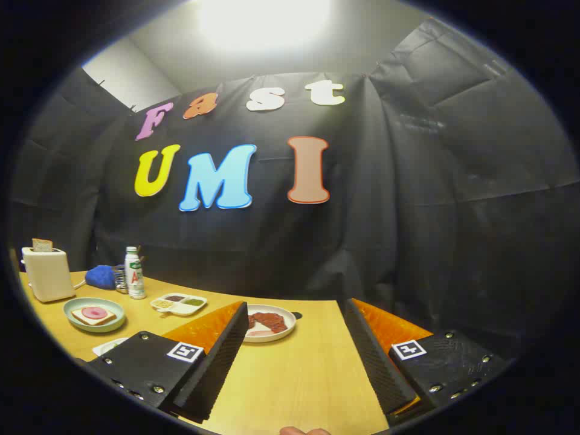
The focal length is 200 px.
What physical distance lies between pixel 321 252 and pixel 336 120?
0.54 metres

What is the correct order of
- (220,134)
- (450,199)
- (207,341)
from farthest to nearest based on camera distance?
(220,134) > (450,199) > (207,341)

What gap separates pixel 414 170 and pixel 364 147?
191 mm

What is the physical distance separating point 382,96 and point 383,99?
0.02m

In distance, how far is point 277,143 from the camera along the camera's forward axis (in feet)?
2.16

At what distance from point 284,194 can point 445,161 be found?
56.4cm

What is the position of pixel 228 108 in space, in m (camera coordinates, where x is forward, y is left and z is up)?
(0.723, 0.277, 0.556)

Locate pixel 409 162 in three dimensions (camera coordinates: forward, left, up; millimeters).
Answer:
(537, -386, 212)

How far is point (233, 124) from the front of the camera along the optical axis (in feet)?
2.31

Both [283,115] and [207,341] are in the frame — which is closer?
[207,341]

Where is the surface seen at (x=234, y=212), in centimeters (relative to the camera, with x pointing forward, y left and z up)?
(64.5, 18.7, 2.1)

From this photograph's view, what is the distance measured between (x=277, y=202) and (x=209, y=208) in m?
0.25

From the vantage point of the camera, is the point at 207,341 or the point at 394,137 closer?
the point at 207,341

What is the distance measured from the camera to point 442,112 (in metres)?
0.41

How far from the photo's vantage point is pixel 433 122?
449 mm

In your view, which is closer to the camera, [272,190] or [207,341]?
[207,341]

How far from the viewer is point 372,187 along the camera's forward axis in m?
0.58

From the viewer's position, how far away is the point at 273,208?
63.0cm

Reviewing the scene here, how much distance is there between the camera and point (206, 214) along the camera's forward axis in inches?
26.00

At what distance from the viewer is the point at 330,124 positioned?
63.5 cm

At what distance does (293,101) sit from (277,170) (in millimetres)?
360

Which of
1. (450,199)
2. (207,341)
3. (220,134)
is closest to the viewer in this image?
(207,341)

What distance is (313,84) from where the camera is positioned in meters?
0.62
